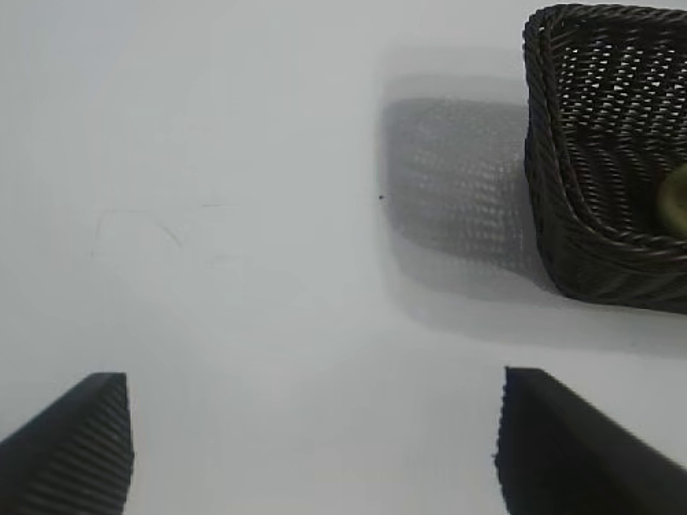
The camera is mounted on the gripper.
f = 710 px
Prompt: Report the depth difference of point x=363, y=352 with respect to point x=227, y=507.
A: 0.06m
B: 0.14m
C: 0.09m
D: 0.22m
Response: A: 0.06m

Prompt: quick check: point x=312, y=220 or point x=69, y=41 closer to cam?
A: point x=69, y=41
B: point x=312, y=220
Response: B: point x=312, y=220

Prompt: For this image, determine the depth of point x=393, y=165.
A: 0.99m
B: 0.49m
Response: B: 0.49m

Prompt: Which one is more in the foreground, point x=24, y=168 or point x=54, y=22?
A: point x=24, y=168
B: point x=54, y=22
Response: A: point x=24, y=168

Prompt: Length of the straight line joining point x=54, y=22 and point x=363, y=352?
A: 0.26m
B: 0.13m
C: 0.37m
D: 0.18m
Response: C: 0.37m

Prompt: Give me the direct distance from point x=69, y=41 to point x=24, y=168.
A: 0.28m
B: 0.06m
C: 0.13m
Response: C: 0.13m

